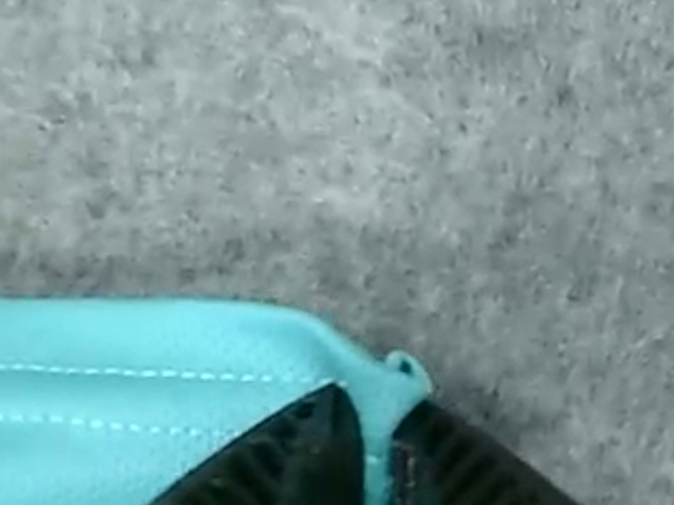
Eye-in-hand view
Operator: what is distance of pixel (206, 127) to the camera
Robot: 14.1 cm
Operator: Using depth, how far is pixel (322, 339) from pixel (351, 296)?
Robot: 0.8 cm
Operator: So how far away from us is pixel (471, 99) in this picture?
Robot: 13.8 cm
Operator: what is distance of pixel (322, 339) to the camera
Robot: 13.8 cm
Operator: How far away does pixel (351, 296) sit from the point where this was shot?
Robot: 14.1 cm
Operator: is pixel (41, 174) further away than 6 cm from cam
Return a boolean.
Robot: true
